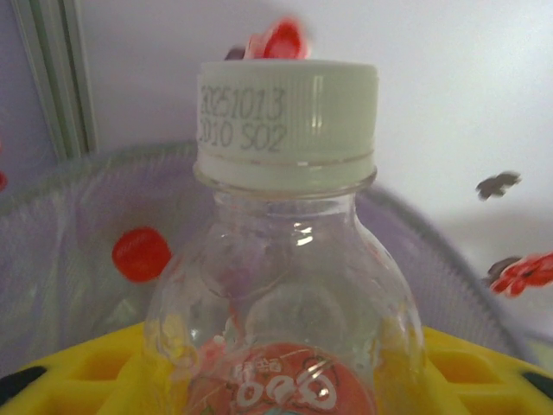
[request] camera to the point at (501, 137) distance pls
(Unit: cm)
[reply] Its depth is about 32.3 cm.
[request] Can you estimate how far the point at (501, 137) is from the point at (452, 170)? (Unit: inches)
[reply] Approximately 2.1 in.
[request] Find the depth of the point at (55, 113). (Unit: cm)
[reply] Approximately 36.4 cm.
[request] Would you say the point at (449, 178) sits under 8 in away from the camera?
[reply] no
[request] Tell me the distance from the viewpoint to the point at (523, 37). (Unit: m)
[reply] Its depth is about 0.263 m.
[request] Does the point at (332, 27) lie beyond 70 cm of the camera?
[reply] no
